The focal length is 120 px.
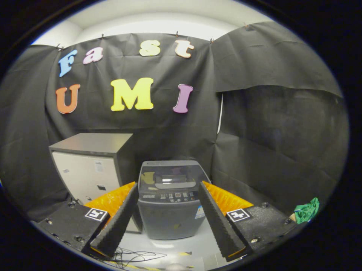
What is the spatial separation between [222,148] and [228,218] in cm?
66.0

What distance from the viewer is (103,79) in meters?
0.434

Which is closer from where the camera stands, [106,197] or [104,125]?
[106,197]

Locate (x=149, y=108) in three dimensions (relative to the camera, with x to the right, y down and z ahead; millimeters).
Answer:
(-152, -150, 560)

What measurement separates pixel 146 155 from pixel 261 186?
2.255 feet

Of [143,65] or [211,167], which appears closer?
[143,65]

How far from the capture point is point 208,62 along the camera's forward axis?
54.7cm

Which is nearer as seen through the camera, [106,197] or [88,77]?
[106,197]

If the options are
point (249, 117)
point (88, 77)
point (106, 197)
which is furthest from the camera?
point (249, 117)

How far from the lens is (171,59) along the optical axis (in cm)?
49.4

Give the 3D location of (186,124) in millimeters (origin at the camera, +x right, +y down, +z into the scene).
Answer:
(28, -68, 646)

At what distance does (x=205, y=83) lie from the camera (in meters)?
0.595

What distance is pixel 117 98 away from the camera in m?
0.495

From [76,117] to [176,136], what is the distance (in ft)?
1.908

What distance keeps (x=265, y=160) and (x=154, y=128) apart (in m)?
0.634

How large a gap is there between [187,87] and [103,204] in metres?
0.620

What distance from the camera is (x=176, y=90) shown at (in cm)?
56.7

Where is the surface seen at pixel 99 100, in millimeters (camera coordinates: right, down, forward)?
(-391, -201, 470)

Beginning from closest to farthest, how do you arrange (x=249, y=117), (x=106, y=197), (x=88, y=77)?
1. (x=106, y=197)
2. (x=88, y=77)
3. (x=249, y=117)

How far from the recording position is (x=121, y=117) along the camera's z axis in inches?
21.21

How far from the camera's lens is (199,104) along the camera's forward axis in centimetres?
62.8

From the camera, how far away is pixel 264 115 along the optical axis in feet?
1.775

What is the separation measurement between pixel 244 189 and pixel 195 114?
596mm
